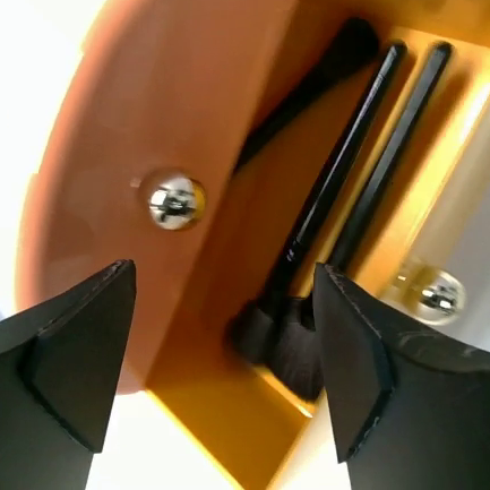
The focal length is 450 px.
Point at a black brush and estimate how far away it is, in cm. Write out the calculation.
Position in the image: (252, 328)
Endpoints: (241, 354), (397, 42)
Size in the image = sqrt((397 - 241)^2 + (354 - 42)^2) = 349 px
Physical size: about 18.1 cm
Depth = focal length * physical size / size in the image = 450 * 18.1 / 349 = 23.3 cm
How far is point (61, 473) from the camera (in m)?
0.091
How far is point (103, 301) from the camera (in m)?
0.117
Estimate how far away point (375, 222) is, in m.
0.222
